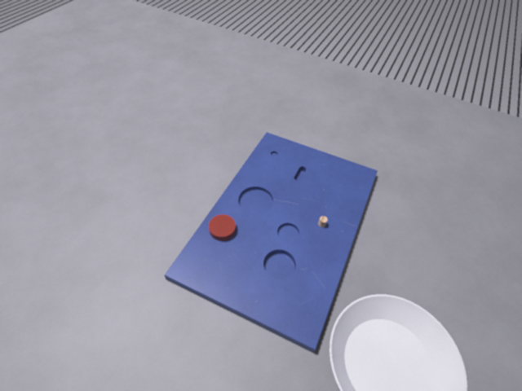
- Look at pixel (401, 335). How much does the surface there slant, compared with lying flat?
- 0°
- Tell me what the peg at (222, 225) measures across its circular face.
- 1.0 in
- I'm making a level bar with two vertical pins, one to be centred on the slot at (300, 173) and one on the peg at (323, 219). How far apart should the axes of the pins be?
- 2.7 in
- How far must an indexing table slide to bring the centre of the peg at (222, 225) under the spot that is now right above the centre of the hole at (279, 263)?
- 2.5 in
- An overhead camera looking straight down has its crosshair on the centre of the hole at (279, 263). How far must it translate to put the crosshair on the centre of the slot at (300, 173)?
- 4.5 in
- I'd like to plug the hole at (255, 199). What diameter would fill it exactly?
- 1.4 in
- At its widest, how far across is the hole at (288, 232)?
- 0.8 in
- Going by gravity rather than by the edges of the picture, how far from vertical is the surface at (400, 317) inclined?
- 42°
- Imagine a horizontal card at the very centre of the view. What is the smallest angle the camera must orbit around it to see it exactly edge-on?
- 51°
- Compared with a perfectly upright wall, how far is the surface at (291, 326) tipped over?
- 90°
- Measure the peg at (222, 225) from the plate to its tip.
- 0.3 in
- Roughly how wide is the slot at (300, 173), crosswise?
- 0.3 in
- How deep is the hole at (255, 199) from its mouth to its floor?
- 0.2 in
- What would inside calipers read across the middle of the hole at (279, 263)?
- 1.2 in
